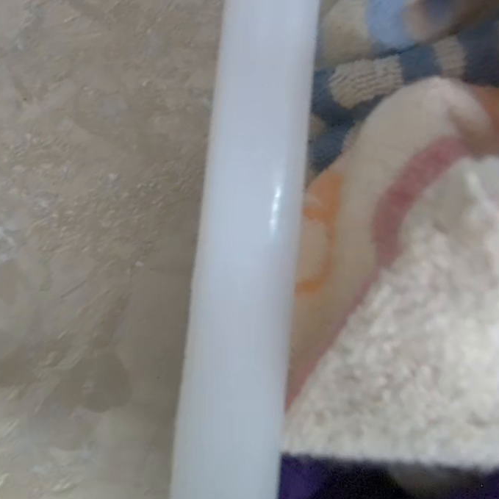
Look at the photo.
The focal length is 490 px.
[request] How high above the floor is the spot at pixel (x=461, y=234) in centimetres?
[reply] 13.1
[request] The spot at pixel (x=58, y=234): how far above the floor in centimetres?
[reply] 0.0
